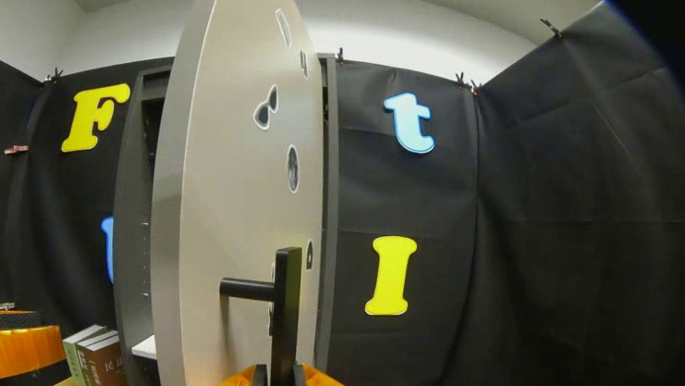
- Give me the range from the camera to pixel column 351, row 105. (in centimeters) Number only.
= 102.8
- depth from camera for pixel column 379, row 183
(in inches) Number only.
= 38.6
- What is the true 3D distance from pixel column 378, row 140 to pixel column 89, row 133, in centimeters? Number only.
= 102.1
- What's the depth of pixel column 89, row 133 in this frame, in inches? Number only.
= 28.9
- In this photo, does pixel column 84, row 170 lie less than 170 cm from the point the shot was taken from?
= yes
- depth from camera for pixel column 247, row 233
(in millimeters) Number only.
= 164
